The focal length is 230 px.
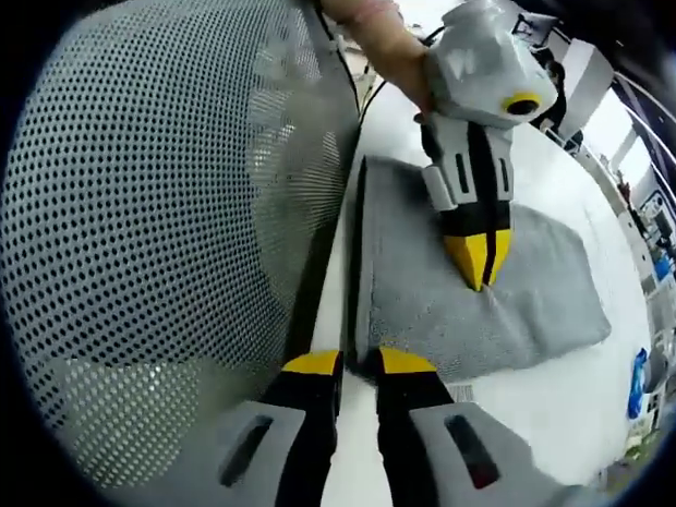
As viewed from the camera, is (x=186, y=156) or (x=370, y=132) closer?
(x=186, y=156)

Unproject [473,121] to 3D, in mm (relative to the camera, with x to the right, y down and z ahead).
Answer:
(92, -91, 119)

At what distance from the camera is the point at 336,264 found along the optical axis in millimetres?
157

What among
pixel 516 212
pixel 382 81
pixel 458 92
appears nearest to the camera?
pixel 458 92

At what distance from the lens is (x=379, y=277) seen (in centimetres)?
14.2

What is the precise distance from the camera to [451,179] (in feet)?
0.420

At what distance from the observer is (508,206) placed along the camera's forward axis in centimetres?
13.9

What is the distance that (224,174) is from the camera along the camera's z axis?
8.8 cm

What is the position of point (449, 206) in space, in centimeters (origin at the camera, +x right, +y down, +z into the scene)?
(7.1, -3.0, 13.3)

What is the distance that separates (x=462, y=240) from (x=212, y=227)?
14.4 centimetres

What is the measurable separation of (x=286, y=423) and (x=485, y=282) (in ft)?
0.536

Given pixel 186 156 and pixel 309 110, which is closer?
pixel 186 156

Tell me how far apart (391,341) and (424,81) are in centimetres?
17.4

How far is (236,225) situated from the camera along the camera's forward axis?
0.097 m

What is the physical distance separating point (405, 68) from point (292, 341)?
20.9cm

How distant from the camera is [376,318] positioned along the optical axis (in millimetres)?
130

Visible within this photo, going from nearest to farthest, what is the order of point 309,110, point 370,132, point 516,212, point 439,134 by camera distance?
point 439,134
point 309,110
point 516,212
point 370,132

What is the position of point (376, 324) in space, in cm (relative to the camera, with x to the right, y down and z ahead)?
(2.2, 4.1, 12.8)

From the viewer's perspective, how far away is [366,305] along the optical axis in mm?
131

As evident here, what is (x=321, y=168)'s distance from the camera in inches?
6.79

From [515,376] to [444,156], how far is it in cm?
17.6

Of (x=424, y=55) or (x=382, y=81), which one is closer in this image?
(x=424, y=55)

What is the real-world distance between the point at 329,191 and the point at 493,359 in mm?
184
